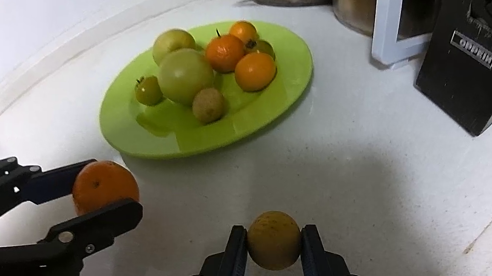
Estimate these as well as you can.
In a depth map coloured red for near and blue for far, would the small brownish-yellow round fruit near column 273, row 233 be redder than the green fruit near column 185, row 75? Yes.
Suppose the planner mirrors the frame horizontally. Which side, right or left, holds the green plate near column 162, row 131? Right.
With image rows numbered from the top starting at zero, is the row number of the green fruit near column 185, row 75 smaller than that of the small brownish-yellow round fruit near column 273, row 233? Yes.
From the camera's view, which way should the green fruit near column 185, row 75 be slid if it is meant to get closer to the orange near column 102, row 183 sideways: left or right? Left.
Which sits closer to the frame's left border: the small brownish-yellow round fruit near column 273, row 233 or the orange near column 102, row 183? The orange.
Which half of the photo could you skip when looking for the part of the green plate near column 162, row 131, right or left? Right.
